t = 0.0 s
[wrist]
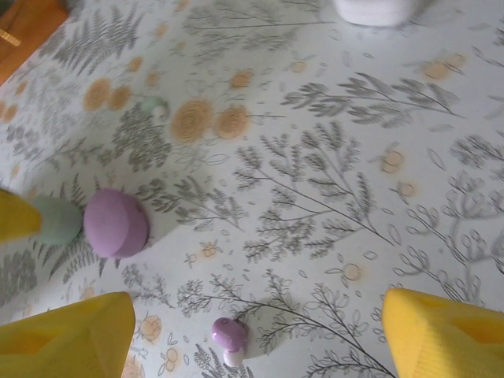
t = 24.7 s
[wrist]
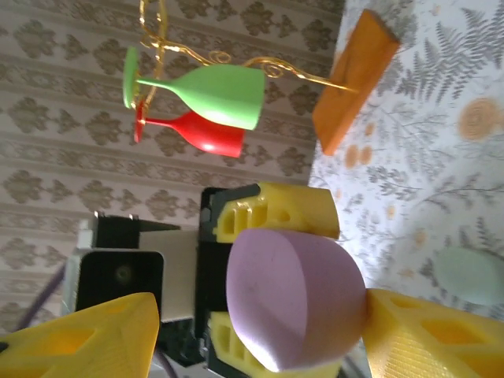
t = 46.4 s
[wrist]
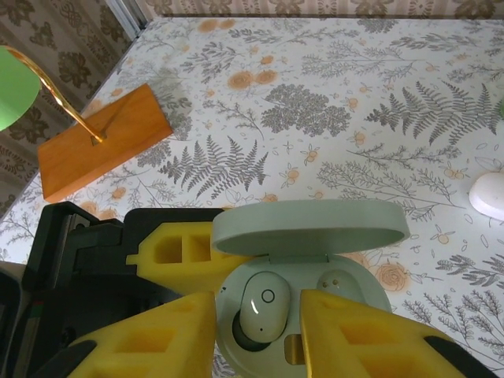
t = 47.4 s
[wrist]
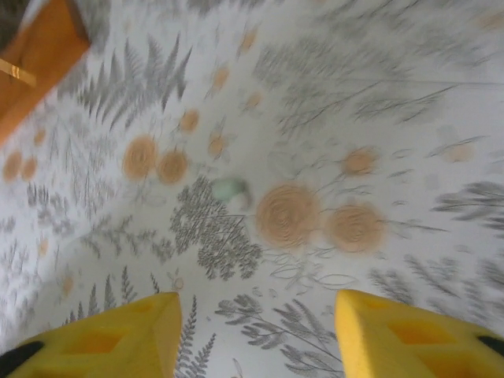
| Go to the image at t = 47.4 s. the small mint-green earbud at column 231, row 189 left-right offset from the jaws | Left: 0.6 inches |
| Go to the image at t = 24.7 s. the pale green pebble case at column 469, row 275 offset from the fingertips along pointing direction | 4.7 inches |
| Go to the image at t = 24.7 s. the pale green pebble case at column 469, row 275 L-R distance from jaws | Right: 6.8 inches |
